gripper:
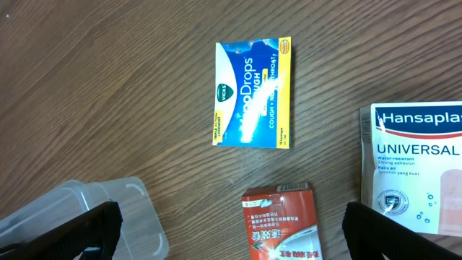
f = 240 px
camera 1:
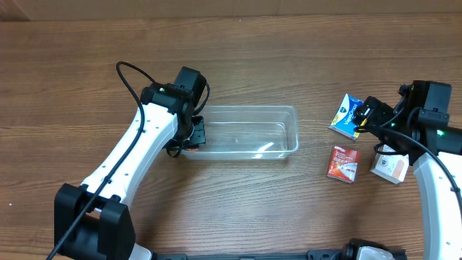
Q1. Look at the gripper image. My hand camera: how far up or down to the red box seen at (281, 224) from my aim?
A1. Down 4.2 in

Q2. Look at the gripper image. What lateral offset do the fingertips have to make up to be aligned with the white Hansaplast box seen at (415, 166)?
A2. Right 5.9 in

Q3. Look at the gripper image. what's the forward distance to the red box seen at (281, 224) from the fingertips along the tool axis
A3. 3.8 in

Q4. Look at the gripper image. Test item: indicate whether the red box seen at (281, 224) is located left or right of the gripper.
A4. Right

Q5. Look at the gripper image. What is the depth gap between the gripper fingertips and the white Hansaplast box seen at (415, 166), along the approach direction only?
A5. 3.4 in

